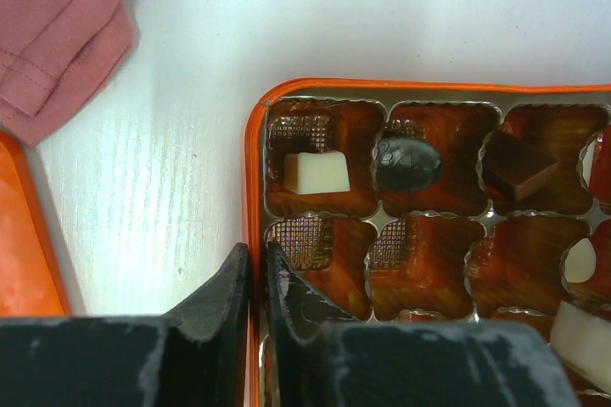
In comparison with the white block near (x=316, y=171), is the pink cloth near (x=36, y=51) positioned left or right in the photo? Answer: Left
To bring the pink cloth near (x=36, y=51) over to the white block near (x=316, y=171), does the robot need to move it down or up in the image? Answer: Down
